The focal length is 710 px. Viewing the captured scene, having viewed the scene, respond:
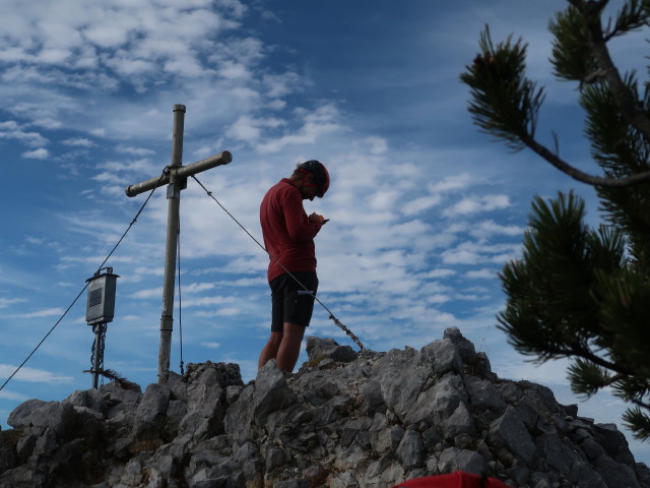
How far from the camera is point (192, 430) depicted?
11531mm

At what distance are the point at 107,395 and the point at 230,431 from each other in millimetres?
3895

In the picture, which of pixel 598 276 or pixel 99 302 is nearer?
pixel 598 276

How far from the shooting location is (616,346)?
242 inches

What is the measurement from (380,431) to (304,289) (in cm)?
301

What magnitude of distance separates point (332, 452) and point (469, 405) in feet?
6.82

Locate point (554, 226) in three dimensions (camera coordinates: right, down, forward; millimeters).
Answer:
(2029, -157, 6320)

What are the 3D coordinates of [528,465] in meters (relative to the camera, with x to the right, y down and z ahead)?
(2.72, 2.95, 9.53)

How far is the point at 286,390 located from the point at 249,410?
0.68 metres

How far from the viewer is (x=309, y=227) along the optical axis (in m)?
12.2

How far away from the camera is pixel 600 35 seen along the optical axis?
6785mm

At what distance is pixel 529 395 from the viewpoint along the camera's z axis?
1141 centimetres

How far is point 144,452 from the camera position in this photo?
38.7 feet

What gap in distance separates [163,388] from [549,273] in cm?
829

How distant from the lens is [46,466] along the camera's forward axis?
12.1 meters

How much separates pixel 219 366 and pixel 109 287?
14.2 ft

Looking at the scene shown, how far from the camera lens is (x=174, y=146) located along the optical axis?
1505cm

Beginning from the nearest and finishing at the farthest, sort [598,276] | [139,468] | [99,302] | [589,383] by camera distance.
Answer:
[598,276] → [589,383] → [139,468] → [99,302]

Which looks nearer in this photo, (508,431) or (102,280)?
(508,431)

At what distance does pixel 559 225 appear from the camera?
6.32 meters

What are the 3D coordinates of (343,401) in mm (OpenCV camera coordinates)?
(288, 2406, 10938)

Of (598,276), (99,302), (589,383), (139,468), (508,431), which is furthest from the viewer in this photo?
(99,302)

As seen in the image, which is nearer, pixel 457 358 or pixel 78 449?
pixel 457 358
